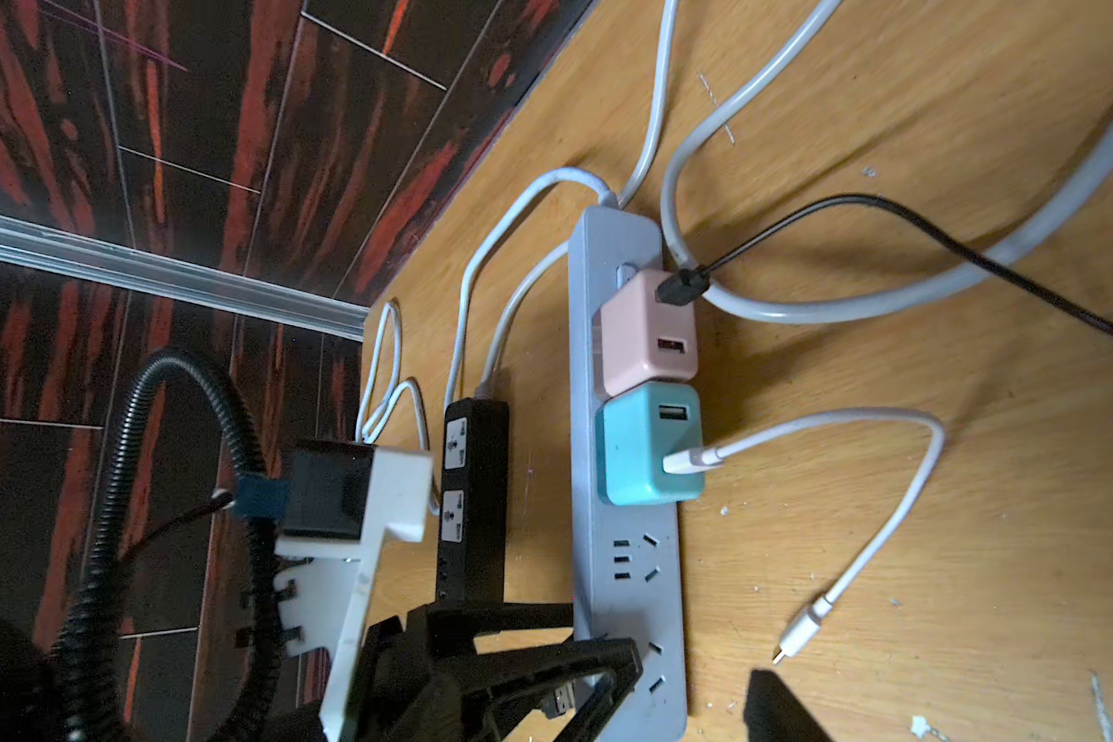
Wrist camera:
### Say the depth of the teal charger at x=650, y=419. Give it in millimeters. Format: JSON
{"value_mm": 178}

### In the real world, how wide is the teal charger at x=650, y=419 (millimeters)? Format: JSON
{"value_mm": 38}

### Where along the depth axis is the power strip at x=627, y=559, counting from the camera (millimeters)? Format: JSON
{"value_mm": 209}

### I'd like the distance from the camera to the pink charger at x=646, y=329. Give it in millimeters. Format: JSON
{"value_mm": 182}

